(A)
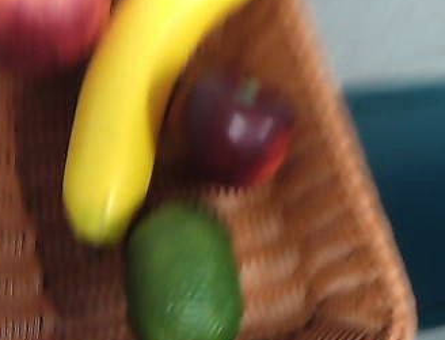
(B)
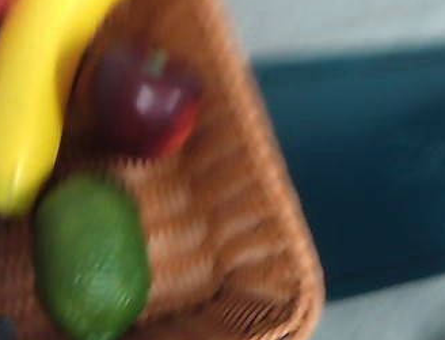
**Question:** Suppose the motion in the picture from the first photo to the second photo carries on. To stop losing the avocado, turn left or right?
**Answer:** Left

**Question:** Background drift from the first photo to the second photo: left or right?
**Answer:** Left

